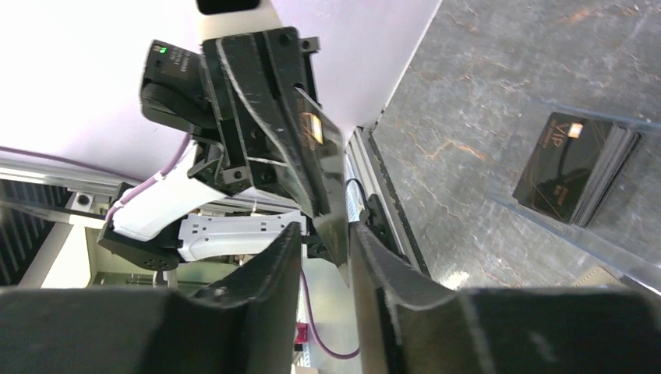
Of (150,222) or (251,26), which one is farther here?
(150,222)

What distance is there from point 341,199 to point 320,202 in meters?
0.01

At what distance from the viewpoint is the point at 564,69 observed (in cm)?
33.4

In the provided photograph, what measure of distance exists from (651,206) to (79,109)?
2.840ft

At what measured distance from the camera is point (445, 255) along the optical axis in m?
0.45

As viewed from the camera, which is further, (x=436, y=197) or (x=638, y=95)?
(x=436, y=197)

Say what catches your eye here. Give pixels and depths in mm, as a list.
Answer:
- glossy black credit card [323, 167]: 180 mm

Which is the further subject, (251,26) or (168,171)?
(168,171)

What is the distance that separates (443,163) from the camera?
48.8 centimetres

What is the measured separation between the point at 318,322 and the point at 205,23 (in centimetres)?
75.1

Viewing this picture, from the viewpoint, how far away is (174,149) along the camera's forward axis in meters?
0.76

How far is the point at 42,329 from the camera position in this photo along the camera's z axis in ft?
0.10

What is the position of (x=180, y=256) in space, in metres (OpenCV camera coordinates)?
(-0.221, 0.102, 0.500)

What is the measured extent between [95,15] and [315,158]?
1.989 ft

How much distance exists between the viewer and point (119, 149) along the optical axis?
73.9cm

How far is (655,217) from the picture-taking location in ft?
0.81

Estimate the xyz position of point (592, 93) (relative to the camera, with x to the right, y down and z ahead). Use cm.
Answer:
(24.1, -8.7, 30.6)

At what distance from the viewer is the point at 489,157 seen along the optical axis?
409 millimetres
